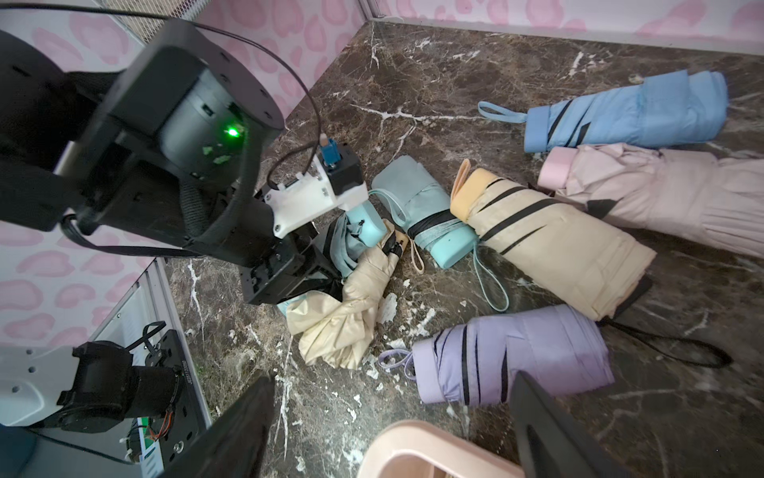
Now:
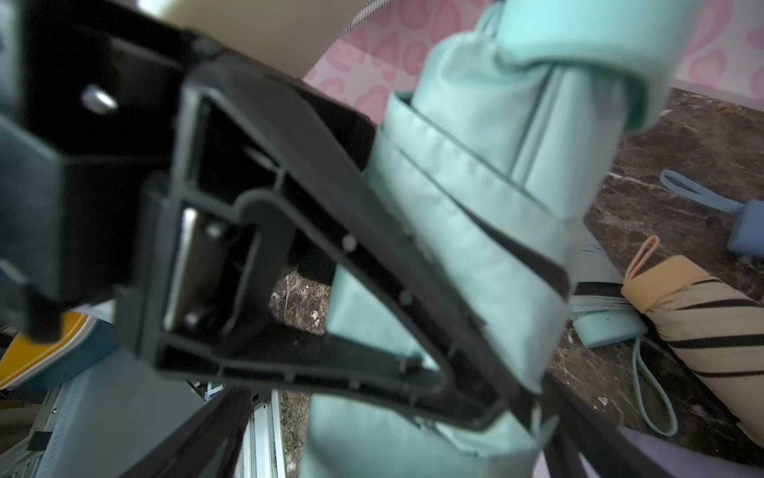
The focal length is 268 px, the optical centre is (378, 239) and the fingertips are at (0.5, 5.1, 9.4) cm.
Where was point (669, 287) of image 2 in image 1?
[474, 195]
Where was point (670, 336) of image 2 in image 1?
[481, 233]
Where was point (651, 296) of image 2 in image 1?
[465, 207]
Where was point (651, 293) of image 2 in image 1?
[465, 205]
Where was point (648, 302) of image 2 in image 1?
[465, 212]
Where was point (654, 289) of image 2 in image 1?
[466, 201]
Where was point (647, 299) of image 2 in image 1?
[464, 210]
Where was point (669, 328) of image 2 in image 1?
[479, 227]
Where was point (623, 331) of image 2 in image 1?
[462, 244]
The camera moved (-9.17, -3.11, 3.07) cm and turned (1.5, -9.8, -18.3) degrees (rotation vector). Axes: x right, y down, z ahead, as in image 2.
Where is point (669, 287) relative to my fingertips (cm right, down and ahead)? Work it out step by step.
Same point in image 1: (474, 195)
Lens distortion: small
With the camera's turn undone = (474, 195) rotated by (-1.5, 9.8, 18.3) degrees = (538, 241)
Shift in x = 538 - 669 = -131 px
Pixels from centre = 538 - 378 = 160 px
Depth = (focal length * move right - pixels from centre * move ahead) / shift = (268 * (-9.17) - 160 * 3.07) / (-131) = (-2457.56 - 491.2) / (-131) = -2948.76 / (-131) = 22.5 cm
Right of the camera ~ 24.6 cm
Down from the camera ~ 3.7 cm
Offset = (right, down, depth) - fingertips = (24.6, 3.7, 22.5) - (0.5, 5.1, 9.4) = (24.1, -1.4, 13.1) cm
Between the fingers? no
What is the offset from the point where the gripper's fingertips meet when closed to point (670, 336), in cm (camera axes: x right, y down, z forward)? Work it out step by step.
Same point in image 1: (481, 233)
Lens distortion: small
With the camera's turn undone = (481, 233) rotated by (-1.5, 9.8, 18.3) degrees = (532, 283)
Shift in x = 532 - 670 = -138 px
Pixels from centre = 532 - 378 = 154 px
Depth = (focal length * move right - pixels from centre * move ahead) / shift = (268 * (-9.17) - 154 * 3.07) / (-138) = (-2457.56 - 472.78) / (-138) = -2930.34 / (-138) = 21.2 cm
Right of the camera ~ 23.2 cm
Down from the camera ~ 7.2 cm
Offset = (right, down, depth) - fingertips = (23.2, 7.2, 21.2) - (0.5, 5.1, 9.4) = (22.7, 2.1, 11.8) cm
Between the fingers? no
